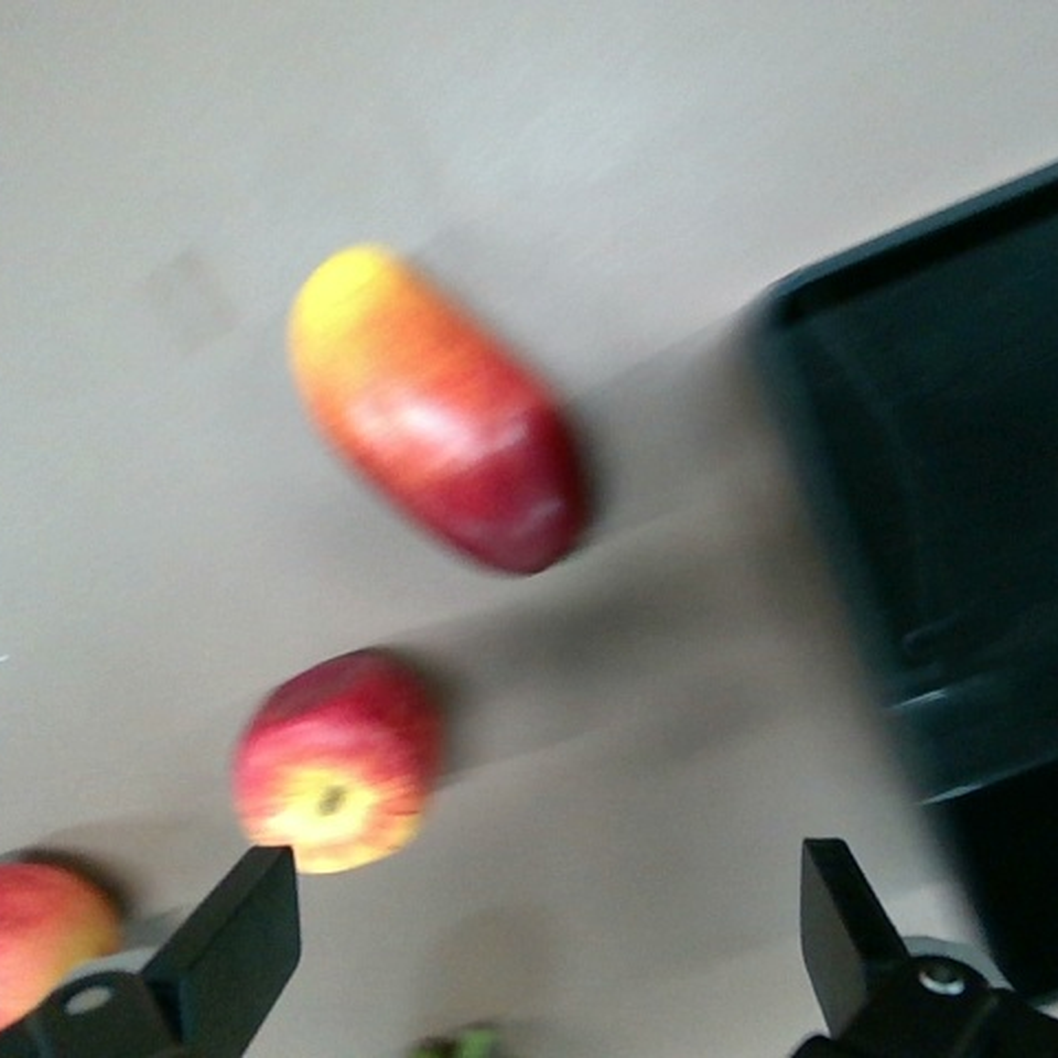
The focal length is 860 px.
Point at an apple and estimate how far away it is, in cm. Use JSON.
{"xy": [336, 759], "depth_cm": 27.9}
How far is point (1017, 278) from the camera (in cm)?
30.2
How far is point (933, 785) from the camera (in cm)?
35.5
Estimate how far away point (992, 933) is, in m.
0.298
